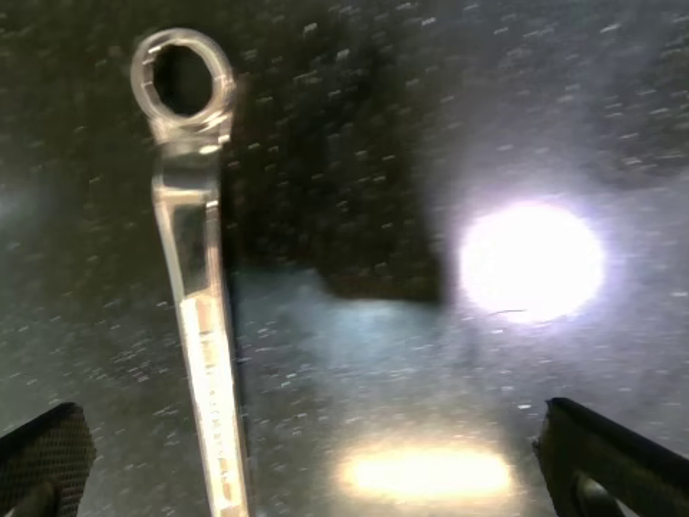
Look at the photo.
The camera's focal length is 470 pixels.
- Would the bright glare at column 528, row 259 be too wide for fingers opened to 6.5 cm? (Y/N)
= N.
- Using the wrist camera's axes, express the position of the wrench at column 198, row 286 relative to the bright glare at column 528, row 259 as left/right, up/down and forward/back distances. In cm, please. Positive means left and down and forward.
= [8.9, 0.8, 0.5]
